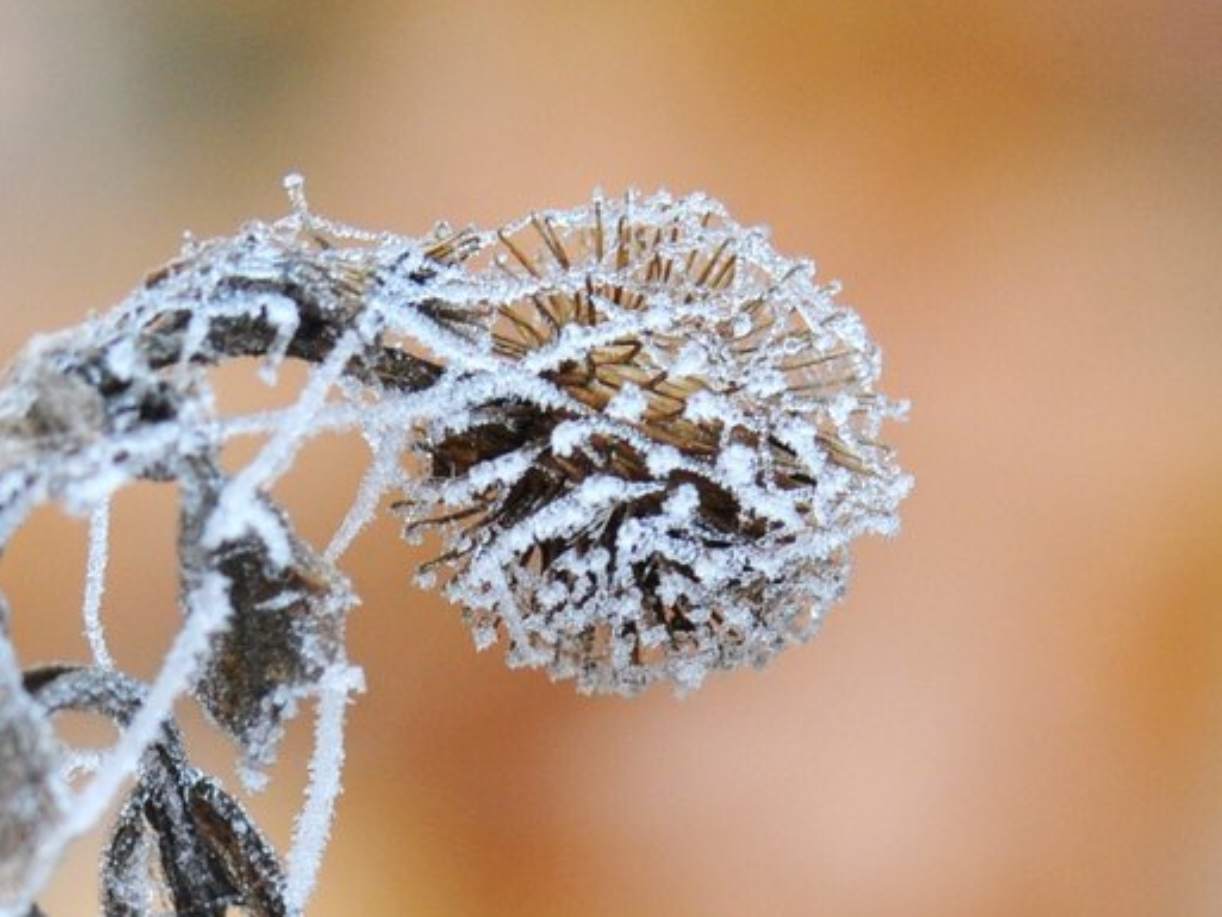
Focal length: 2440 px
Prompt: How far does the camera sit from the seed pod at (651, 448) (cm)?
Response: 11.4 cm

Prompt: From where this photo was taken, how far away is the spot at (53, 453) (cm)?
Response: 10.3 cm

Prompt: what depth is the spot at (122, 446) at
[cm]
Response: 10.4 cm

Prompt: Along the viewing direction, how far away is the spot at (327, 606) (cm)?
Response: 10.9 cm

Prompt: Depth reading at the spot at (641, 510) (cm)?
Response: 11.6 cm

